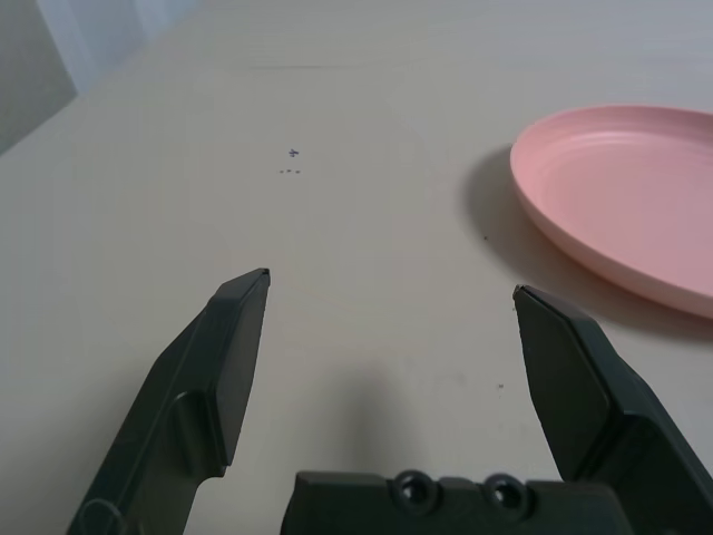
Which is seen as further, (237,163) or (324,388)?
(237,163)

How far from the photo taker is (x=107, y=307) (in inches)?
8.36

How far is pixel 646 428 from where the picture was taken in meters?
0.08

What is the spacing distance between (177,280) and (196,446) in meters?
0.15

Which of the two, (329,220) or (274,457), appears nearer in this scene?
(274,457)

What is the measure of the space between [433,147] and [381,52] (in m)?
0.20

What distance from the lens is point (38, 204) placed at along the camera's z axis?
0.29 meters

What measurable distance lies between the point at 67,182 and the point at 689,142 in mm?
409

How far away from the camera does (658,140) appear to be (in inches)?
10.70

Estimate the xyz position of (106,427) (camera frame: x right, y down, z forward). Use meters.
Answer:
(-0.094, 0.059, 0.164)

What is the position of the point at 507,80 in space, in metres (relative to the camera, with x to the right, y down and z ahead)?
(0.125, -0.156, 0.362)

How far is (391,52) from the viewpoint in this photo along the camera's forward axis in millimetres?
434

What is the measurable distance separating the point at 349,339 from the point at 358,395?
27mm

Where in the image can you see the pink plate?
(624, 201)

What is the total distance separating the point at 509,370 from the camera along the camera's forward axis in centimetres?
16.9

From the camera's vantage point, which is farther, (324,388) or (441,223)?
(441,223)

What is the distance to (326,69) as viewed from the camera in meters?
0.42

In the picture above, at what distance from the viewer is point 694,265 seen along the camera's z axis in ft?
0.67
